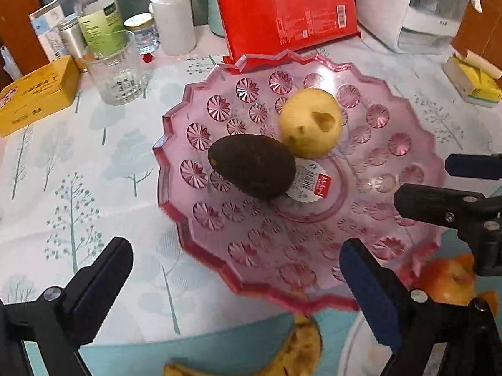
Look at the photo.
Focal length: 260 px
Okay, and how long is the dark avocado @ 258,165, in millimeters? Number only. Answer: 75
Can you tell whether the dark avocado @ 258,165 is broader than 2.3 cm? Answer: Yes
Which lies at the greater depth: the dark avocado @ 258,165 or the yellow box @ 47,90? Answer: yellow box
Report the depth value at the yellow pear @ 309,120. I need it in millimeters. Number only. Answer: 234
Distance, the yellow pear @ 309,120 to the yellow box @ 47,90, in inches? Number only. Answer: 15.0
